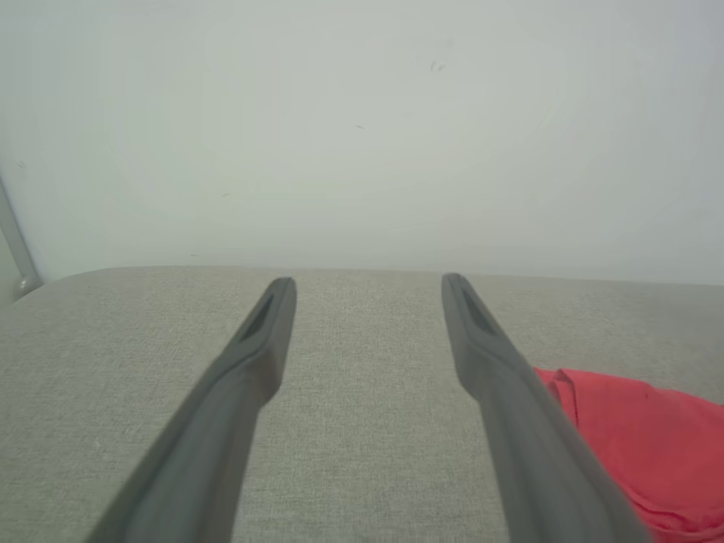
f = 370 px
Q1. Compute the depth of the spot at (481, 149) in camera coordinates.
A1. About 22.3 inches from the camera.

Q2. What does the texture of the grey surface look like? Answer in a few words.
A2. Finely woven, like fabric

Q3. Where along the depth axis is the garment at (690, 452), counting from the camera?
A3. About 7.6 inches.

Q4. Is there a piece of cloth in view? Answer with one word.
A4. Yes

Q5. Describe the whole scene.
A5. Two grey gripper fingers reach out over a grey surface with a plain white wall behind it. A piece of red fabric lies at the lower right, partly hidden by the right finger and cut off by the edge of the photo.

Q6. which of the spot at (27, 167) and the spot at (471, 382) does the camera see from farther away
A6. The spot at (27, 167) is deeper.

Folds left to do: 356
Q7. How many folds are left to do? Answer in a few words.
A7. 356 folds

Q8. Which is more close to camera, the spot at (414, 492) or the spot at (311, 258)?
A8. The spot at (414, 492), I think.

